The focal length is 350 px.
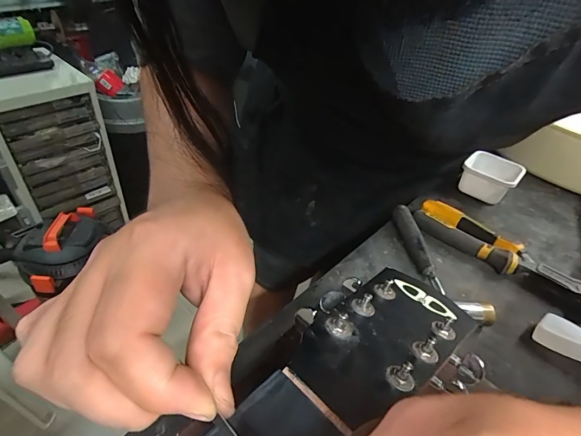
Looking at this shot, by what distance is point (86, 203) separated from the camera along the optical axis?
107.7cm

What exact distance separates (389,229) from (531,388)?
22.1cm

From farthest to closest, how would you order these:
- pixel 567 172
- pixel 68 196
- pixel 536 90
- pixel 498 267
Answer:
pixel 68 196 → pixel 567 172 → pixel 498 267 → pixel 536 90

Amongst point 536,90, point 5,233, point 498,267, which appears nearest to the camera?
point 536,90

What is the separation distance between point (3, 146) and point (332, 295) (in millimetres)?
971

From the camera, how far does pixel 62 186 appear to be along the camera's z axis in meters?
0.989

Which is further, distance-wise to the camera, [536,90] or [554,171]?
[554,171]

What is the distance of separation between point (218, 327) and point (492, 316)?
31.5cm

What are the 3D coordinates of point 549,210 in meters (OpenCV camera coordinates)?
(0.382, -0.012, 0.557)

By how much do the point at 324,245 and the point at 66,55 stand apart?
43.44 inches

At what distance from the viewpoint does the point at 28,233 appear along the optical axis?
90.8 centimetres

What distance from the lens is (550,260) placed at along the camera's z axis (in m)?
0.476

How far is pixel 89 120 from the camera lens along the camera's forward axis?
96.5 cm

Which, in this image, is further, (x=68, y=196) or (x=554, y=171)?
(x=68, y=196)

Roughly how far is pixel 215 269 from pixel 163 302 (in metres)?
0.041

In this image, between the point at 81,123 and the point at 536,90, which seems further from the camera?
the point at 81,123

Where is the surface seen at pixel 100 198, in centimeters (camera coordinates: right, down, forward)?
(-63.1, -6.4, 110.0)

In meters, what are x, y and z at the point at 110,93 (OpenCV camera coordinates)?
(-0.606, -0.421, 1.120)

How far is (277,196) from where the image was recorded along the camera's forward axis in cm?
59.8

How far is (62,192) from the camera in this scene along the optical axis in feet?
3.273

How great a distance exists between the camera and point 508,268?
42.7 centimetres

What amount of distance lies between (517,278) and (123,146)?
4.033ft

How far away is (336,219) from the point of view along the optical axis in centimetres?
60.8
